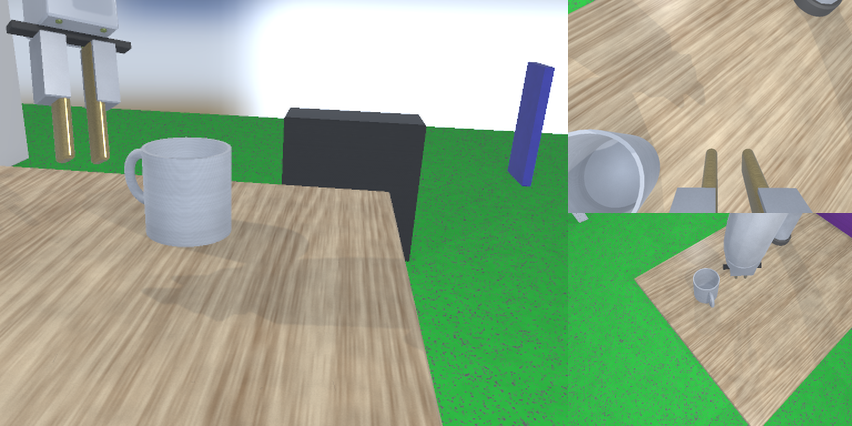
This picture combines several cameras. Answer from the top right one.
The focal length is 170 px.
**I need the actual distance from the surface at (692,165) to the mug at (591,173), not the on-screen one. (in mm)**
Just about 108 mm.

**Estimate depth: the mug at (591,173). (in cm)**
18.7 cm.

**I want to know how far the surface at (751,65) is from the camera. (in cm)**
Depth: 24.8 cm.

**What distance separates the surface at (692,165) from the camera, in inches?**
Around 8.2 in.

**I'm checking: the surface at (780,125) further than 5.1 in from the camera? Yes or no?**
yes

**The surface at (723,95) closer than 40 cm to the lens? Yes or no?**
yes

